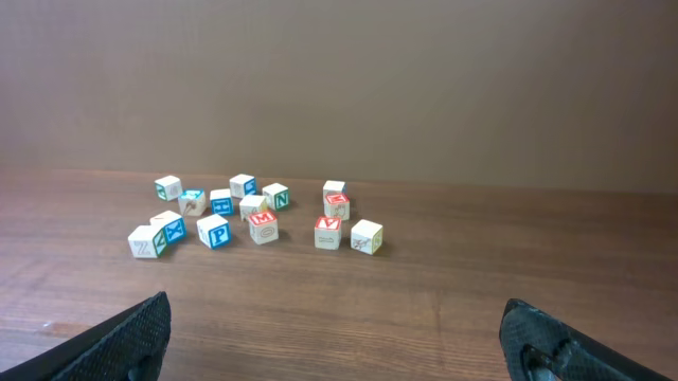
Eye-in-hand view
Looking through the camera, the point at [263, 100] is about 58.9 cm away.
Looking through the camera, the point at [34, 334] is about 31.9 cm away.
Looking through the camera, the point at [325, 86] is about 56.6 cm away.
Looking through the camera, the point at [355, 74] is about 55.2 cm away.
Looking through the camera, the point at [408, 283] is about 38.2 cm away.
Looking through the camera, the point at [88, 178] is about 65.1 cm away.
